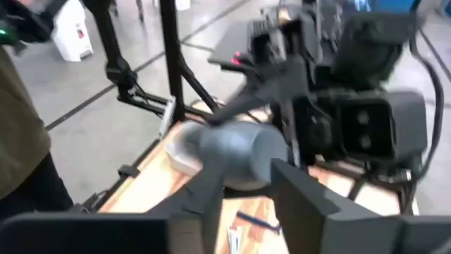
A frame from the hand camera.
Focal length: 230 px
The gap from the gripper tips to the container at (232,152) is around 1.9 cm.
